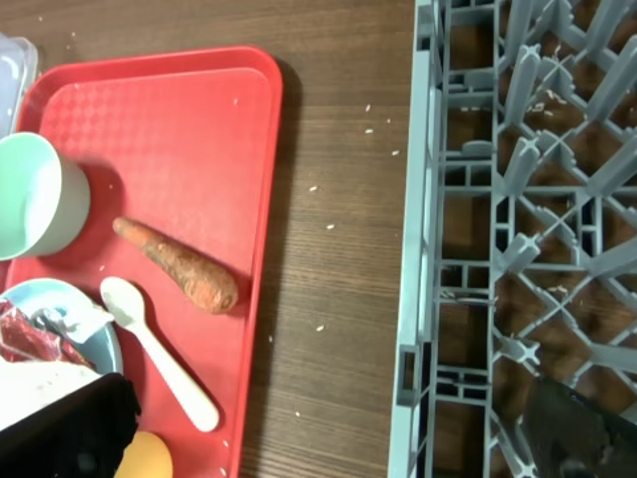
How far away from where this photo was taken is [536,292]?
0.272 meters

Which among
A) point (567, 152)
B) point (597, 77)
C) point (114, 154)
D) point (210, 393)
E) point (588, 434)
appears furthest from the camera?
point (114, 154)

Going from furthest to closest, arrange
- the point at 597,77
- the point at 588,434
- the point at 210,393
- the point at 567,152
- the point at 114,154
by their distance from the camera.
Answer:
the point at 114,154, the point at 210,393, the point at 597,77, the point at 567,152, the point at 588,434

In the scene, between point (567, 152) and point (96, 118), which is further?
point (96, 118)

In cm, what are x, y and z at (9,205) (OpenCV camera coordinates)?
(-31.0, -3.4, 43.5)

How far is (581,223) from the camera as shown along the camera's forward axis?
27.6 cm

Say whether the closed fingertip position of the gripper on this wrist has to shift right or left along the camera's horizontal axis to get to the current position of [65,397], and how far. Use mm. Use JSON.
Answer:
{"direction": "left", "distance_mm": 48}

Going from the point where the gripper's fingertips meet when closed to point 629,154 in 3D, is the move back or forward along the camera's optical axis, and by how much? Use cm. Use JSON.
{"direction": "forward", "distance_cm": 11.8}

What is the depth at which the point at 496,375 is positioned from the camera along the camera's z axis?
11.15 inches

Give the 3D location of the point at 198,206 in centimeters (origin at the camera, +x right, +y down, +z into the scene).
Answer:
(-10.6, -2.8, 38.1)

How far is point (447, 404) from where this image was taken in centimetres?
28.7

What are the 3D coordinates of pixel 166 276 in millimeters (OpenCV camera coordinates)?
(-132, 33, 378)

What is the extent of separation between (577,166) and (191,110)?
324 millimetres

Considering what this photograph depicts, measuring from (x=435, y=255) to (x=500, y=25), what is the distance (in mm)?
181

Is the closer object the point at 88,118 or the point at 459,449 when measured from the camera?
the point at 459,449

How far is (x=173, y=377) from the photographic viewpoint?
1.141ft

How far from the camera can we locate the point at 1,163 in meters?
0.419

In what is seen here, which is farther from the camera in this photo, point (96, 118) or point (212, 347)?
point (96, 118)

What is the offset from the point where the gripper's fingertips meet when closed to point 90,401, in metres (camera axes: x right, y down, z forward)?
(-0.044, -0.005, -0.015)

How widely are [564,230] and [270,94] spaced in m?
0.257

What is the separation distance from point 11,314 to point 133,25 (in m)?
0.305

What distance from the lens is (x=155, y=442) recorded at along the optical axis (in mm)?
341

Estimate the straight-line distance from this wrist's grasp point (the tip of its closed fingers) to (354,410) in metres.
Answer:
0.235

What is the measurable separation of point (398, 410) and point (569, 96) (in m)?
0.240

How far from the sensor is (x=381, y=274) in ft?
1.058

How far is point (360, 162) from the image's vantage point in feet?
1.129

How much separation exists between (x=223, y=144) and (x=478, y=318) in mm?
256
